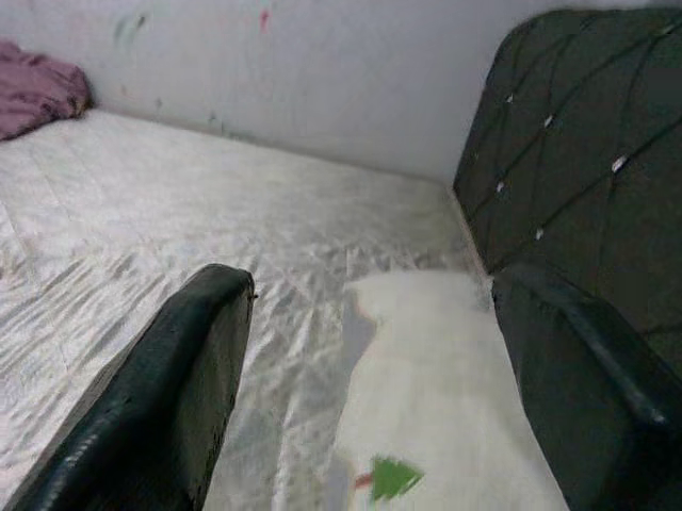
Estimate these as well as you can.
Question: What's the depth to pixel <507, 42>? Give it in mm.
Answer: 1198 millimetres.

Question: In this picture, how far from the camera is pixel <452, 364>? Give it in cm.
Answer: 47 centimetres.

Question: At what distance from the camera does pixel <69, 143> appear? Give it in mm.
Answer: Its depth is about 1200 millimetres.

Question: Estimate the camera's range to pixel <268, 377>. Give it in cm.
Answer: Approximately 62 centimetres.

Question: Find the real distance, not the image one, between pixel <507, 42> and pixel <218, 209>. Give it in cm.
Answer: Around 91 centimetres, point to point.

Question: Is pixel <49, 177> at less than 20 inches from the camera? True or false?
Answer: False.

